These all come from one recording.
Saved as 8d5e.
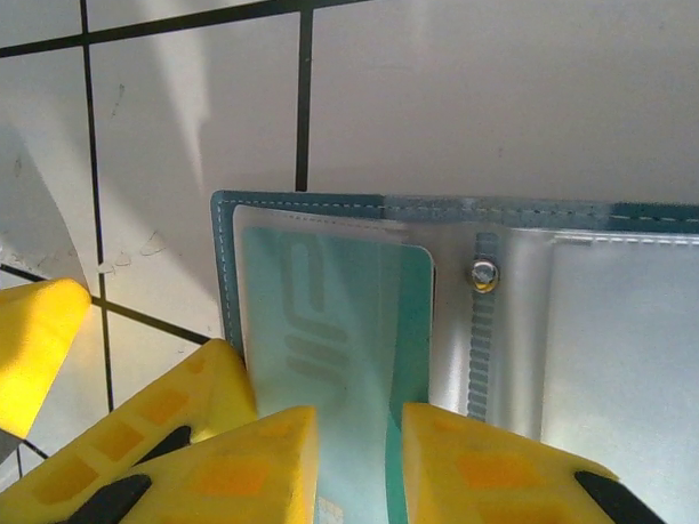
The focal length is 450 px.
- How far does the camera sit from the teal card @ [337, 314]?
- Somewhere near 104 millimetres.
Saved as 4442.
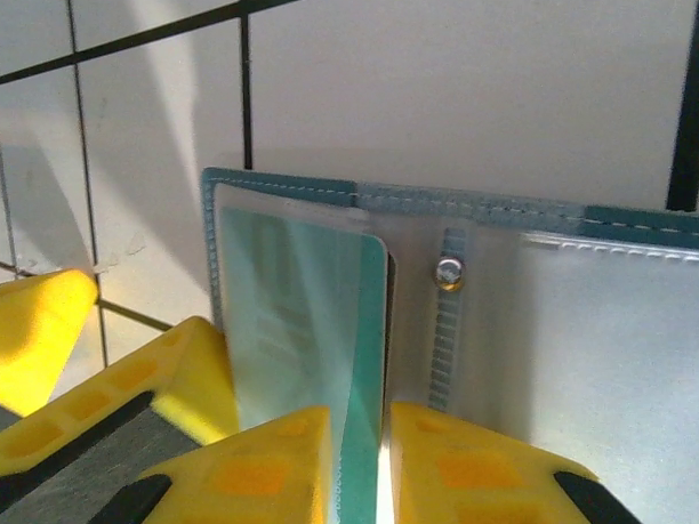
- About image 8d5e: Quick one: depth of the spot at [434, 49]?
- 96 millimetres from the camera.
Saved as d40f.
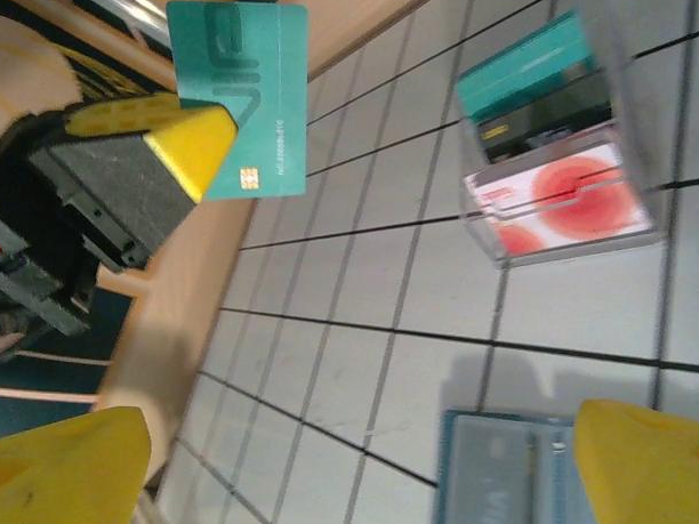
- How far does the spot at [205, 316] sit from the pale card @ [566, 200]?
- approx 659 millimetres
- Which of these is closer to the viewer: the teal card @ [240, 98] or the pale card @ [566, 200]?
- The teal card.
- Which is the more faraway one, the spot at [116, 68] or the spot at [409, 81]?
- The spot at [116, 68] sits farther back.
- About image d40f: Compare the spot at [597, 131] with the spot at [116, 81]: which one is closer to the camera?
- the spot at [597, 131]
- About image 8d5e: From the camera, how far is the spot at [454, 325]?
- That's 95 millimetres.
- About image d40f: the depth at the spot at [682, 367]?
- Looks like 217 millimetres.
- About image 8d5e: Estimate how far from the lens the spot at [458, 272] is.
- I'd estimate 93 millimetres.
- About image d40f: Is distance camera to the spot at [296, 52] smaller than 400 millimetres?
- yes
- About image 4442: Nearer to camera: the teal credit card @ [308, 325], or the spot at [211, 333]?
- The teal credit card @ [308, 325] is in front.
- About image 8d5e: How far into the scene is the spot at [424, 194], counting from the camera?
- Maybe 102 millimetres.
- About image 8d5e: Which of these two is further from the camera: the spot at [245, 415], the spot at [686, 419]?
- The spot at [245, 415] is more distant.
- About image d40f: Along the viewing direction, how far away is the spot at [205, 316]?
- Approximately 782 millimetres.
